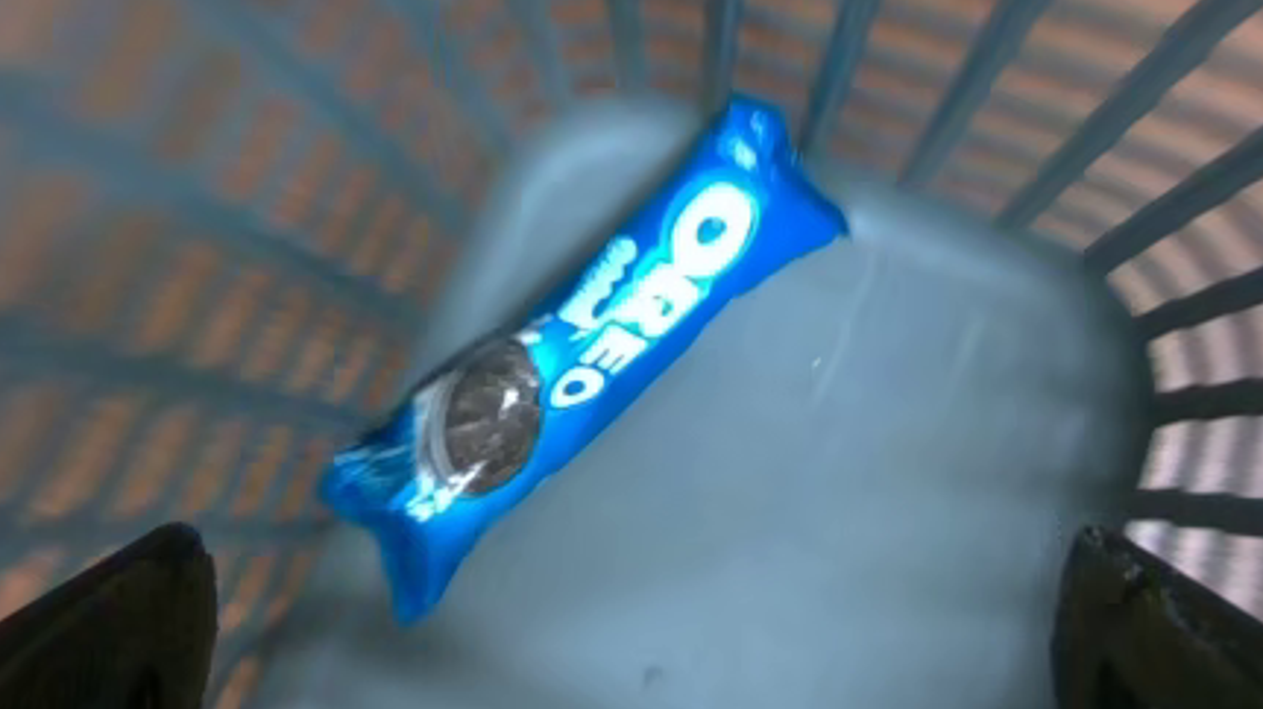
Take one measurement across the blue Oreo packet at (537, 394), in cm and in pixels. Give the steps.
Actual size ~ 17.5 cm
Opposite edges: (375, 539), (795, 165)
Size in the image = sqrt((795 - 375)**2 + (539 - 165)**2) = 562 px
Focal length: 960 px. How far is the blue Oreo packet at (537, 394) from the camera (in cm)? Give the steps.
Distance = focal length * actual size / size in the image = 960 * 17.5 / 562 = 29.9 cm
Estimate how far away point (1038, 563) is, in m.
0.300
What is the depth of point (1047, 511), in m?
0.303
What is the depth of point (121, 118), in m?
0.177
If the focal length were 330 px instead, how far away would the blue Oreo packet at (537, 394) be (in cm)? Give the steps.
Distance = focal length * actual size / size in the image = 330 * 17.5 / 562 = 10.3 cm
